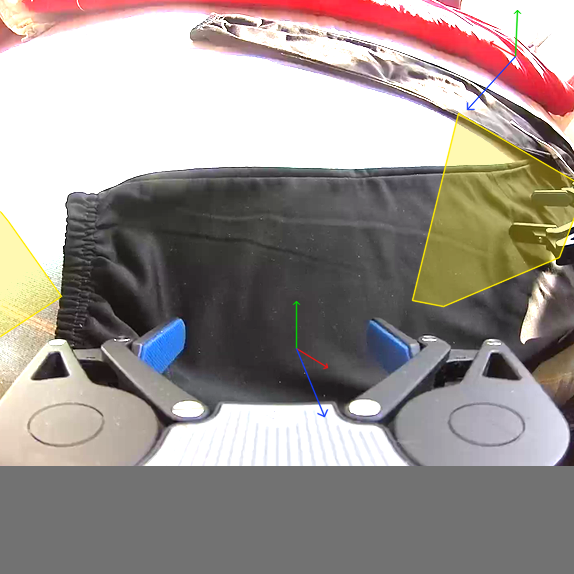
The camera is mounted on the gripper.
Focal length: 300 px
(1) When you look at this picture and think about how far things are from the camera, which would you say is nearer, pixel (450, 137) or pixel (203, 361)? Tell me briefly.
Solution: Closer: pixel (203, 361)
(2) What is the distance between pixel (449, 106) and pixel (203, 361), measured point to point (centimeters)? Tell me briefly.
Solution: I get 44.7 cm.
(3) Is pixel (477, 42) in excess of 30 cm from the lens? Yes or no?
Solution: Yes
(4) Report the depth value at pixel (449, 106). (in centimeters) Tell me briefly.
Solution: It's about 37.1 cm away.
